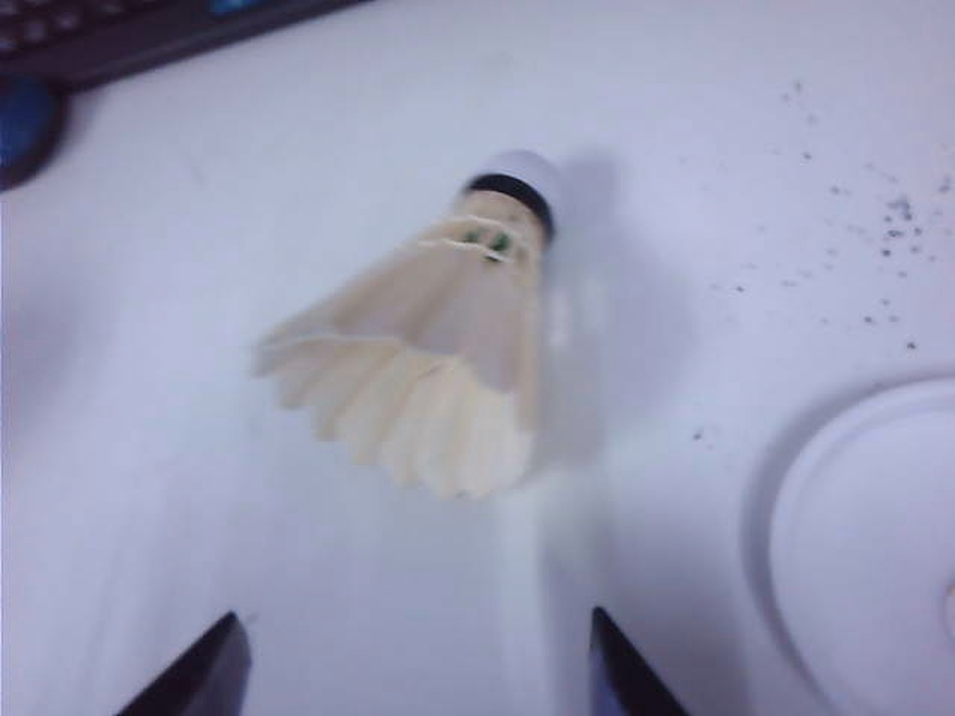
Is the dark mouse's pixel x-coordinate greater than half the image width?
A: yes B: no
B: no
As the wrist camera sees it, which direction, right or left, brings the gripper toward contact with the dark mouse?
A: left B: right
A: left
